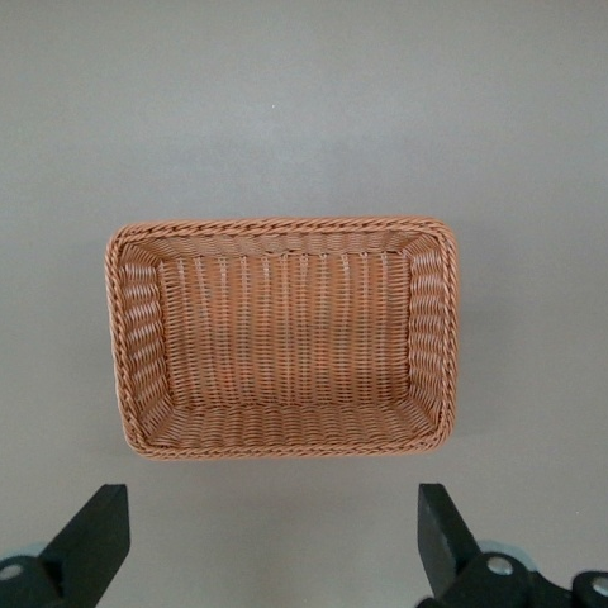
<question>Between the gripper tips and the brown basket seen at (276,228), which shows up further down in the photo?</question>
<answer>the gripper tips</answer>
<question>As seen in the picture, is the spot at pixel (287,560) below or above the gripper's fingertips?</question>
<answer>below</answer>
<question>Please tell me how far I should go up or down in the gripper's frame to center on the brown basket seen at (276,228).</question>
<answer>0.112 meters up</answer>
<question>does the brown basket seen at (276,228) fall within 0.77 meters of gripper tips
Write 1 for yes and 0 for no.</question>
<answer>1</answer>
